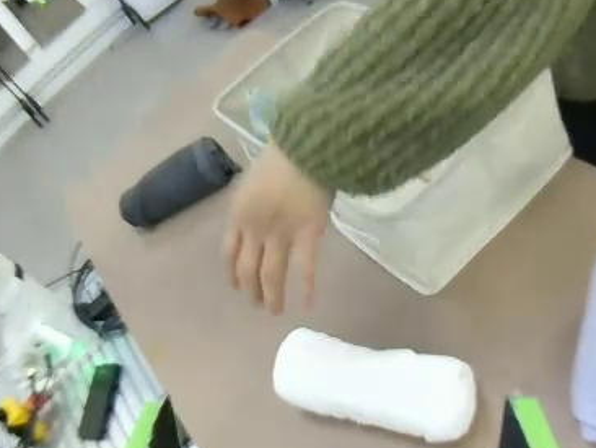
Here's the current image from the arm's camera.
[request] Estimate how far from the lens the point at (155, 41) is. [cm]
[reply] 394 cm.
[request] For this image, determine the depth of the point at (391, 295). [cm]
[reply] 71 cm.
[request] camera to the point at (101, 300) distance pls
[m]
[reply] 1.16 m.
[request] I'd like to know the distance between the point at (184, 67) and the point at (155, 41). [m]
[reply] 0.71 m.
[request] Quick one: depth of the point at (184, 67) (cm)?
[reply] 342 cm.
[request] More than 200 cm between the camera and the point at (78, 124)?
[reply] Yes.
